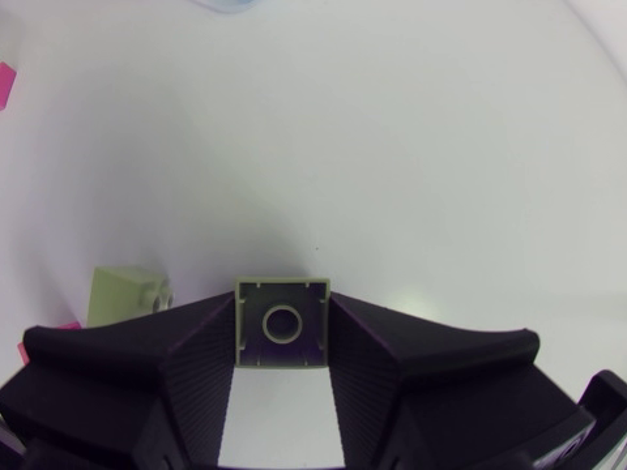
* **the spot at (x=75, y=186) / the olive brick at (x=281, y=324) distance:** 11.9 centimetres.
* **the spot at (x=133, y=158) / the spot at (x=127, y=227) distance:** 3.3 centimetres.
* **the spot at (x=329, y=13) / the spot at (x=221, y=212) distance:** 13.1 centimetres.
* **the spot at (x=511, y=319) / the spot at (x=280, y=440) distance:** 13.6 centimetres.
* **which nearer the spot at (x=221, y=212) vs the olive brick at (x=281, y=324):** The olive brick at (x=281, y=324).
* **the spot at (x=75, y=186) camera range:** 11.0 centimetres.
